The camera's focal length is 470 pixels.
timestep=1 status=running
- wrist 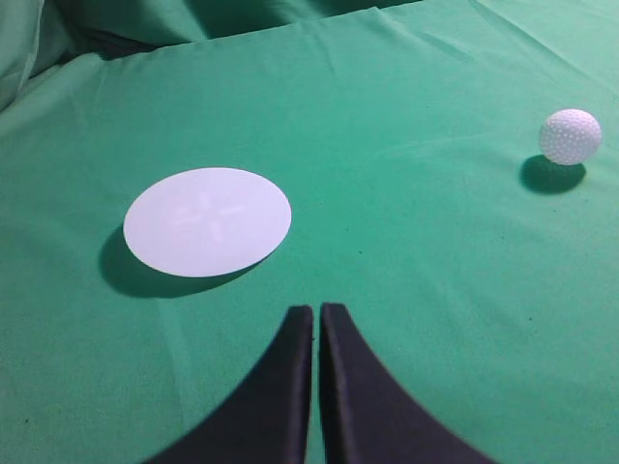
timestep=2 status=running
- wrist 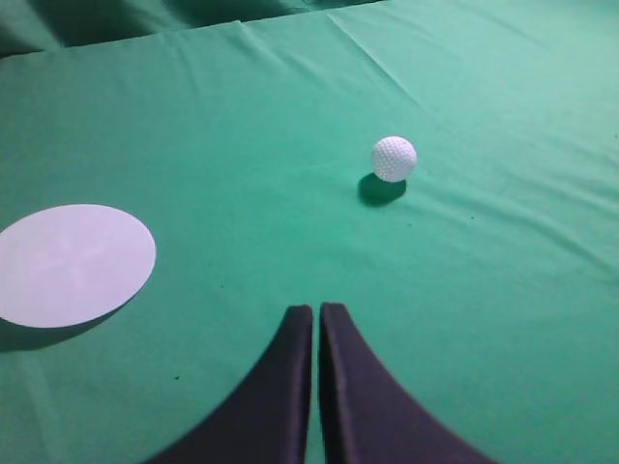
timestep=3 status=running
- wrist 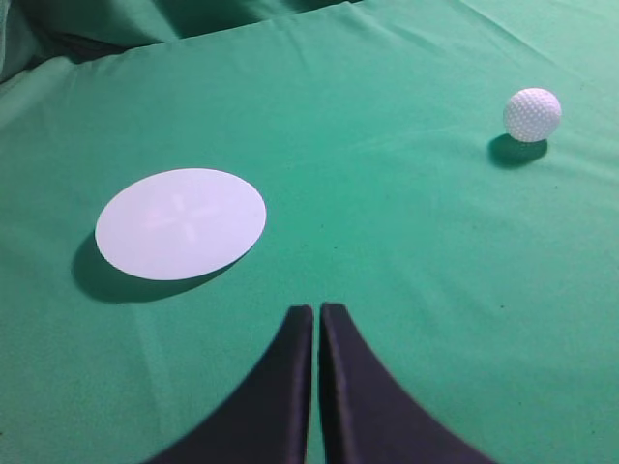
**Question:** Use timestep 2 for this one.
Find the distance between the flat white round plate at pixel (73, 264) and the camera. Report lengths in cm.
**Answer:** 35.1 cm

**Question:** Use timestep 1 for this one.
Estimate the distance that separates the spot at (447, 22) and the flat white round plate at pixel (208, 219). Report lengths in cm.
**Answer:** 43.5 cm

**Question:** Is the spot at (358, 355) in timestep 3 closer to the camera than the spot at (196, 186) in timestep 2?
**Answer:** yes

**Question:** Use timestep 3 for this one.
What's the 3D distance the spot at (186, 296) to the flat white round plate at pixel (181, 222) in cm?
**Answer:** 6.4 cm

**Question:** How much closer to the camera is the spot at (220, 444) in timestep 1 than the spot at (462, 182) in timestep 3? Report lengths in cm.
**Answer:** 28.2 cm

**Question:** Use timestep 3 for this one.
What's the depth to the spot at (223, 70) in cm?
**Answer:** 56.0 cm

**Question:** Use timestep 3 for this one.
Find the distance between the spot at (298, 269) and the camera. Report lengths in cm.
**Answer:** 30.4 cm

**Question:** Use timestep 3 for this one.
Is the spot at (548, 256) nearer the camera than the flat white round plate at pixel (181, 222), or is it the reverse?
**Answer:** the spot at (548, 256)

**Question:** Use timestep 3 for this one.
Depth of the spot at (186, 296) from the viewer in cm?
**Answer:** 29.9 cm

